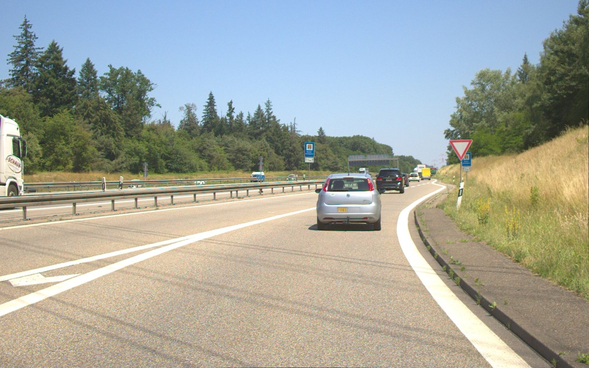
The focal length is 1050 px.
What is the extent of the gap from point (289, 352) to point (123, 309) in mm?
3138

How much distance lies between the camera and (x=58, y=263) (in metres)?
17.0

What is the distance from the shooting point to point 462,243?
2032 centimetres

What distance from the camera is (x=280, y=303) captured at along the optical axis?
40.2ft

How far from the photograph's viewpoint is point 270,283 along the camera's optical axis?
47.0 ft

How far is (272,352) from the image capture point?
890 centimetres

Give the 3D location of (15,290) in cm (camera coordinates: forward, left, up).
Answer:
(1326, 349, -138)

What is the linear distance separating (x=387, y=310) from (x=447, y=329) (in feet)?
4.81

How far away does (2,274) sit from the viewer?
15.2m

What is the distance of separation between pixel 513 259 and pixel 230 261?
15.4ft

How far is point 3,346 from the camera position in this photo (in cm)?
886

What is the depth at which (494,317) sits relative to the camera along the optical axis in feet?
37.1

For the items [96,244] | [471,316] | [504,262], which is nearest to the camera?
[471,316]

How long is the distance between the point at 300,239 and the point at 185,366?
597 inches

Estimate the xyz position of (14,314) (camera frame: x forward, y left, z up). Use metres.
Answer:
(10.95, 2.89, -1.39)

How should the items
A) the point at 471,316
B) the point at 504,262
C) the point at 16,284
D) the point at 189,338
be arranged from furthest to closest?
the point at 504,262, the point at 16,284, the point at 471,316, the point at 189,338

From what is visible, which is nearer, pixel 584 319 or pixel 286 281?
pixel 584 319

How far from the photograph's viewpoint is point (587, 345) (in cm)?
883

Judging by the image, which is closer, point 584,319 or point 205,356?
point 205,356

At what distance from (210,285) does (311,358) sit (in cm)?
571

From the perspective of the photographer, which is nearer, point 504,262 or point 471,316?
point 471,316

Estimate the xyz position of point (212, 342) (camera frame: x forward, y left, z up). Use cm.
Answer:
(930, 70, -143)

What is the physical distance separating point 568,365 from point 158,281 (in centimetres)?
760
